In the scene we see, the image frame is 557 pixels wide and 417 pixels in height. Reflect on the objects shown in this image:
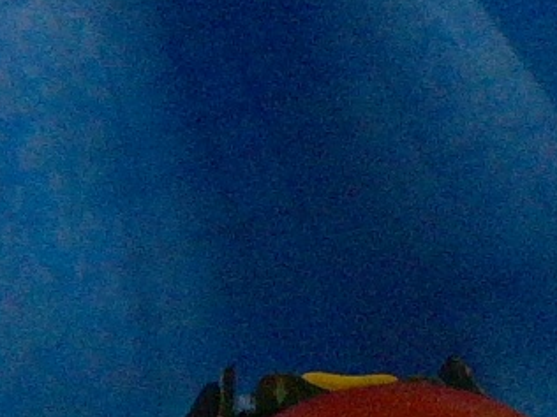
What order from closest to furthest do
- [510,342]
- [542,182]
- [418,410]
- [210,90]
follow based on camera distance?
[418,410] → [510,342] → [542,182] → [210,90]

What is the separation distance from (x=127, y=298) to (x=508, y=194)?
167 mm

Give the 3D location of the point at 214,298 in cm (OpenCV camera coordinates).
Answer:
(-2.7, 3.7, 29.1)

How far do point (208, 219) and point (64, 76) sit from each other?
12.1 centimetres

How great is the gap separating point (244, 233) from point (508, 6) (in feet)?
0.549

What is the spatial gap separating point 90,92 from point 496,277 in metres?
0.214

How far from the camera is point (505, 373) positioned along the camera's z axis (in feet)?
0.864

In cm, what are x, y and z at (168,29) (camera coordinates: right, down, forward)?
(-5.8, -9.3, 37.9)

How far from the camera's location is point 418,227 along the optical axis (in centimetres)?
30.2

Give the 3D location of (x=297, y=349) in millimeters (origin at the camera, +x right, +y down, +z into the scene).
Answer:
(7, 55, 276)

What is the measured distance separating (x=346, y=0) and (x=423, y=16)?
0.135 feet

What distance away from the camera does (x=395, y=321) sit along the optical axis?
0.916 feet

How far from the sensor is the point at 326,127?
33.6cm

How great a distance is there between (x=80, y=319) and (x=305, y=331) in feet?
0.304

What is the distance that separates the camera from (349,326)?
280 millimetres

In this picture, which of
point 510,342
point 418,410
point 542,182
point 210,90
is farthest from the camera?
point 210,90

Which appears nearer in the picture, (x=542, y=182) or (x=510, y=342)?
(x=510, y=342)

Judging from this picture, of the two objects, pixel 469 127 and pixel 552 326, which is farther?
pixel 469 127

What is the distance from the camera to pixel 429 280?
28.8 cm

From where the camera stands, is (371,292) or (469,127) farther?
(469,127)

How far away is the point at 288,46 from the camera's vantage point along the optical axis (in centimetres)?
36.5

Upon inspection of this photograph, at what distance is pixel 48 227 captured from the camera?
1.043ft

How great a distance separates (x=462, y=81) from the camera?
1.126 feet
